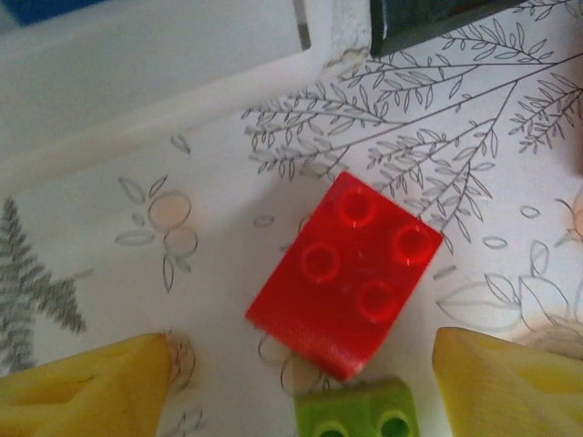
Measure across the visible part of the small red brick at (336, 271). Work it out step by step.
Real span ≈ 3.0 cm
Edges: (293, 242), (399, 313)
Apparent span = √((399 − 293)² + (313 − 242)²) = 128 px
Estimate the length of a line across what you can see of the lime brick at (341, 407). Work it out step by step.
Real span ≈ 3.1 cm
Edges: (295, 407), (414, 407)
Apparent span = 414 − 295 = 119 px
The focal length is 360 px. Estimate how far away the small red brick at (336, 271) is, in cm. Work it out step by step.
Depth = focal length × real span / apparent span = 360 × 3.0 / 128 = 8.4 cm
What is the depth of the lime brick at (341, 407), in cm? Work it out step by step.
Depth = focal length × real span / apparent span = 360 × 3.1 / 119 = 9.4 cm
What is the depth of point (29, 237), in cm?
10.4
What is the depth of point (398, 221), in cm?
8.7
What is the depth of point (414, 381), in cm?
10.3
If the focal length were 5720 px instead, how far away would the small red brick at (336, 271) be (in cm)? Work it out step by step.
Depth = focal length × real span / apparent span = 5720 × 3.0 / 128 = 134.1 cm
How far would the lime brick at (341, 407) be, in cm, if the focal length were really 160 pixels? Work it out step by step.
Depth = focal length × real span / apparent span = 160 × 3.1 / 119 = 4.2 cm
